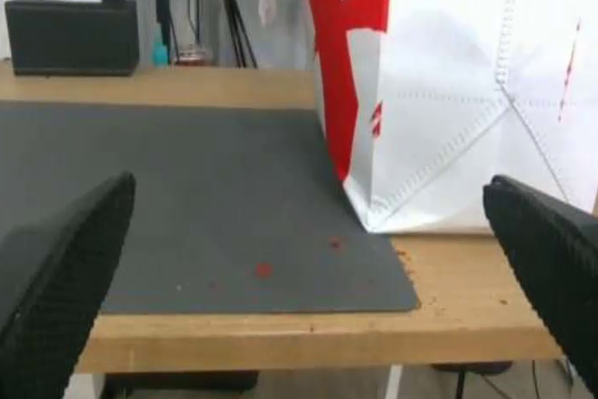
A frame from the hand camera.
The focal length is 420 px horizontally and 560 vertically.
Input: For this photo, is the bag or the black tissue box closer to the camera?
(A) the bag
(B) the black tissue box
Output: (A) the bag
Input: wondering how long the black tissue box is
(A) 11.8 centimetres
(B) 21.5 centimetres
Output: (B) 21.5 centimetres
